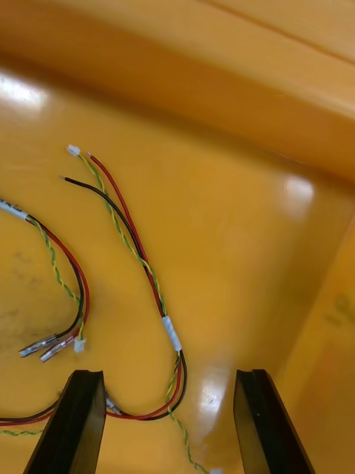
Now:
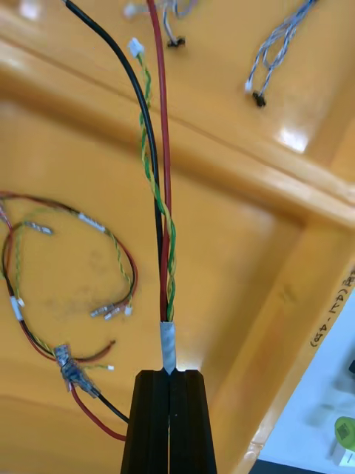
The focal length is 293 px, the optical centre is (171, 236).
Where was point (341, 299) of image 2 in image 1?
out of view
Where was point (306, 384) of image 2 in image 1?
out of view
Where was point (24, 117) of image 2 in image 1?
out of view
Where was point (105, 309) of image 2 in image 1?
[43, 344]
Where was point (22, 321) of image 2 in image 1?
out of view
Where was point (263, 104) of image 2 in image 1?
out of view
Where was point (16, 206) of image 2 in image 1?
out of view
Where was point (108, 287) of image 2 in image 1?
[45, 310]
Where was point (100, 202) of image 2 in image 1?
[18, 171]
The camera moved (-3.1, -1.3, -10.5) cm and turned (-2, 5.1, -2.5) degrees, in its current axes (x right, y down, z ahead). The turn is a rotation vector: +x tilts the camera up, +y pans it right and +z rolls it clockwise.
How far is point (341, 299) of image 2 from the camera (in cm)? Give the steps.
Match in image 1: out of view, so can't triangulate
Depth: about 22.5 cm
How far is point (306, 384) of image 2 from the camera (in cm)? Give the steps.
Match in image 1: out of view, so can't triangulate
Depth: about 33.3 cm
